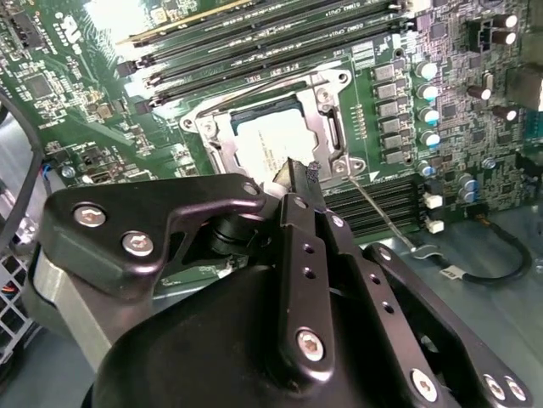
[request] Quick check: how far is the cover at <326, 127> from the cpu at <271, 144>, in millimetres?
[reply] 33mm
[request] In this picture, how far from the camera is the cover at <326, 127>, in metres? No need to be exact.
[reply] 0.20m
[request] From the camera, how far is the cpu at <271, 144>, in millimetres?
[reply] 200mm
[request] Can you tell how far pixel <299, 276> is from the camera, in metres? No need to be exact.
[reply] 0.08m
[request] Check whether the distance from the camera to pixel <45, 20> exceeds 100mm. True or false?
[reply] true
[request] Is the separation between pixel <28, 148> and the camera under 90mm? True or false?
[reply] false
